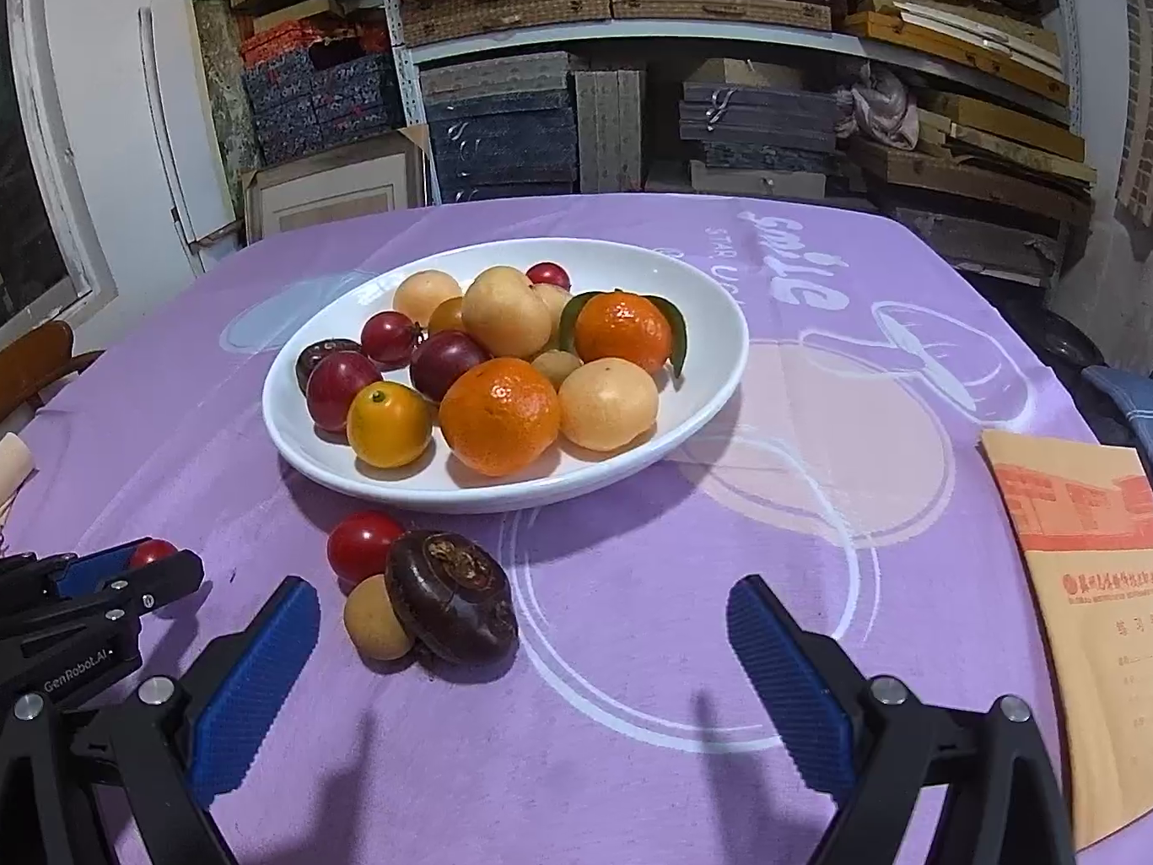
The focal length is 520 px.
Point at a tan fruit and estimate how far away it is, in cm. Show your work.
Location: (503, 312)
Edges: (473, 282), (544, 346)
Size in the image = √((544 - 473)² + (346 - 282)²) = 96 px
Actual size ≈ 4.5 cm
Depth = focal length × actual size / size in the image = 520 × 4.5 / 96 = 24.4 cm
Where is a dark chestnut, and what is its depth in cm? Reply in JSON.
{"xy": [447, 591], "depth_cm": 14.7}
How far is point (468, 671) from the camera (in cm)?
16.1
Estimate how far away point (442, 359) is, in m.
0.237
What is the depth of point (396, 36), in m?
1.036
